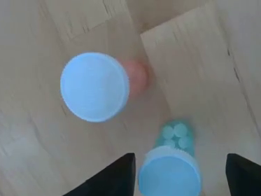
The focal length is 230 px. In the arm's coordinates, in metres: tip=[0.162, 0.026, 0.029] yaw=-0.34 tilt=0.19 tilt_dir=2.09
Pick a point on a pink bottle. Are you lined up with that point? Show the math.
Pink bottle: pixel (96, 85)
Where the gripper would land: (182, 164)
Error right in the image ≈ -0.032 m
Error up in the image ≈ 0.039 m
Image right, in the arm's axes = (cos(yaw), sin(yaw)) = (cos(-0.34), sin(-0.34)) = (0.943, -0.333)
Image up, in the arm's axes = (-sin(yaw), cos(yaw)) = (0.333, 0.943)
Move = error right * image right + error up * image up = -0.032 * (0.943, -0.333) + 0.039 * (0.333, 0.943) = (-0.017, 0.047) m
Target = tip + move = (0.162, 0.026) + (-0.017, 0.047) = (0.145, 0.073) m
Distance to move = sqrt((-0.017)^2 + 0.047^2) = 0.050 m
Lined up (within 0.02 m)? 0.050 >= 0.02, so no
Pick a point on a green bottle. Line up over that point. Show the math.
Green bottle: pixel (170, 175)
Where the gripper would land: (182, 164)
Error right in the image ≈ -0.004 m
Error up in the image ≈ 0.004 m
Image right, in the arm's axes = (cos(yaw), sin(yaw)) = (cos(-0.34), sin(-0.34)) = (0.943, -0.333)
Image up, in the arm's axes = (-sin(yaw), cos(yaw)) = (0.333, 0.943)
Move = error right * image right + error up * image up = -0.004 * (0.943, -0.333) + 0.004 * (0.333, 0.943) = (-0.002, 0.005) m
Target = tip + move = (0.162, 0.026) + (-0.002, 0.005) = (0.160, 0.031) m
Distance to move = sqrt((-0.002)^2 + 0.005^2) = 0.005 m
Lined up already (within 0.02 m)? 0.005 < 0.02, so yes
